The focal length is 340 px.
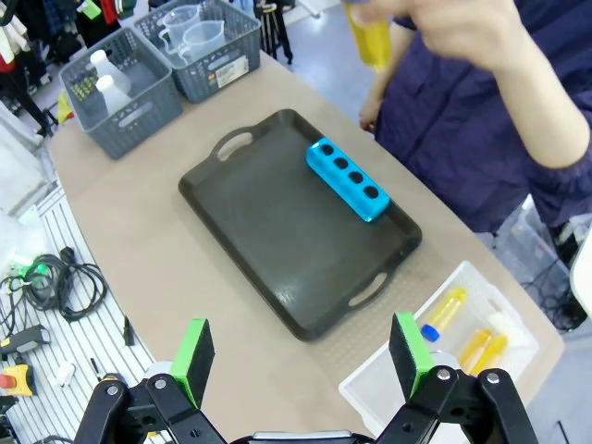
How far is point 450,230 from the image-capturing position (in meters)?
0.594

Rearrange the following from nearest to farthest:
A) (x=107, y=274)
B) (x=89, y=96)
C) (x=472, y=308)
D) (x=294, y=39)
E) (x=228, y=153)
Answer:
(x=472, y=308), (x=107, y=274), (x=228, y=153), (x=89, y=96), (x=294, y=39)

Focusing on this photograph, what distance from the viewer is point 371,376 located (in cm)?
50.7

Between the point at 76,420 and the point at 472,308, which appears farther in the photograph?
the point at 76,420

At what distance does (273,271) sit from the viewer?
22.45 inches

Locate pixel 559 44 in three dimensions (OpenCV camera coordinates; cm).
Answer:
(37.5, -26.3, 31.9)

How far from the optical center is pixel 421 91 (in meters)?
0.562

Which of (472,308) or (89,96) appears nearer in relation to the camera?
(472,308)

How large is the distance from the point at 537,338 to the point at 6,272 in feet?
4.003

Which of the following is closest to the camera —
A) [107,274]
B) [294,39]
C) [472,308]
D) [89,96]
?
[472,308]

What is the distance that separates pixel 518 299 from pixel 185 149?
29.16 inches

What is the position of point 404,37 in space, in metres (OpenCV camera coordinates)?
(0.236, -0.417, 0.626)

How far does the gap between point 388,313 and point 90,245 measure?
0.595 metres

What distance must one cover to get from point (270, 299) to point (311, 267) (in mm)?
88

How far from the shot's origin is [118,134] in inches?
24.41

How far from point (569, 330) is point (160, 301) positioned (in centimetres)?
187.5

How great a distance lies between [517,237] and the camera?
4.852 ft

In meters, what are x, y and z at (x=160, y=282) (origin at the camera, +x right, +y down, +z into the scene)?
(-0.248, 0.099, 0.572)

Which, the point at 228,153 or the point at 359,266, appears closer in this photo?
the point at 359,266

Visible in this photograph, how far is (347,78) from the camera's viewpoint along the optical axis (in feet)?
6.383

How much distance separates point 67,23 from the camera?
3.772ft

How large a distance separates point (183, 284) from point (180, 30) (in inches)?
23.83

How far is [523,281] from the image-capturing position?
1402 mm
